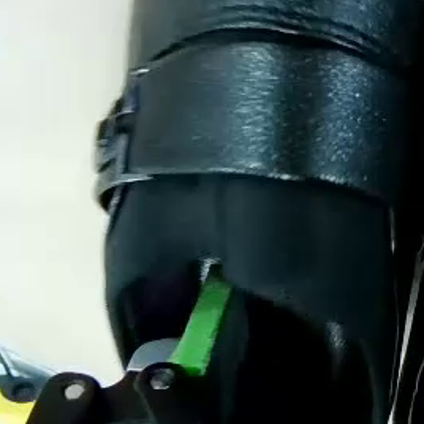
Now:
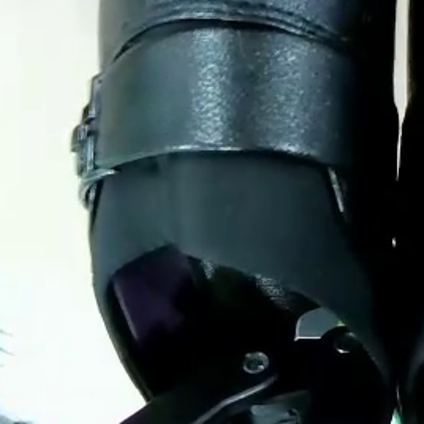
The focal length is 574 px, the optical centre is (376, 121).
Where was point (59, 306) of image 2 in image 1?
hidden
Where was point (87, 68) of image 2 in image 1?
hidden
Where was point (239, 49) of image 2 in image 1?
moved
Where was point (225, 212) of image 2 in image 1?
moved
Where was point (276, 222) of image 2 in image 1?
moved
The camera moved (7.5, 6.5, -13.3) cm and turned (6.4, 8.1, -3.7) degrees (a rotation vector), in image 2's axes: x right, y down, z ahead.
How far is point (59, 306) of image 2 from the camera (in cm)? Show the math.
In image 1: hidden, so can't triangulate
Estimated depth ≈ 51.3 cm
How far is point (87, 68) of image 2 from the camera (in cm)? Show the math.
In image 1: hidden, so can't triangulate
Estimated depth ≈ 31.1 cm
